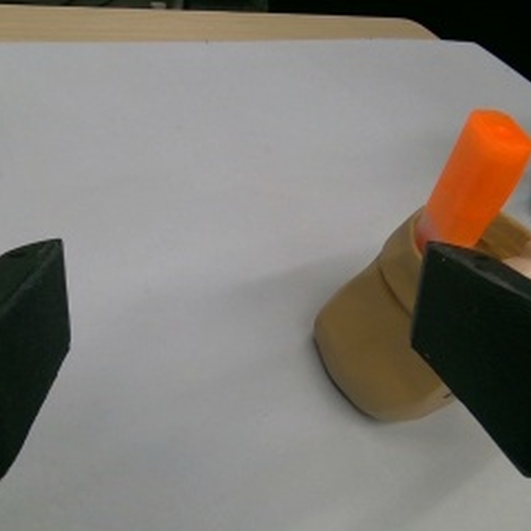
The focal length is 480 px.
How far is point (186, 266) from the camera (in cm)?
25.2
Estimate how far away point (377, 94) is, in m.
0.43
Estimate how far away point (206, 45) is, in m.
0.41
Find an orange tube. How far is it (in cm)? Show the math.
Location: (492, 151)
Endpoints: (444, 172), (504, 201)
Apparent size = sqrt((504 - 444)^2 + (201 - 172)^2) = 67 px
True size ≈ 2.1 cm
Distance = focal length * true size / apparent size = 480 * 2.1 / 67 = 15.0 cm
